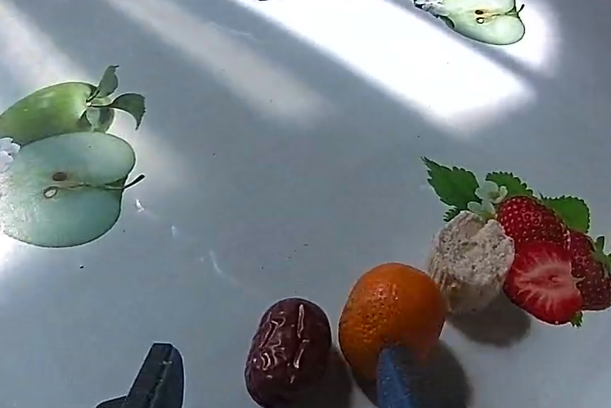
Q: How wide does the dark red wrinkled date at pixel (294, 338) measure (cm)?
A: 2.0 cm
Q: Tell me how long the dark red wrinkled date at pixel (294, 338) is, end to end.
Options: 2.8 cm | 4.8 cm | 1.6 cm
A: 2.8 cm
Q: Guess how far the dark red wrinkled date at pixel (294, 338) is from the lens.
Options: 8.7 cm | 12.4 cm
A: 12.4 cm
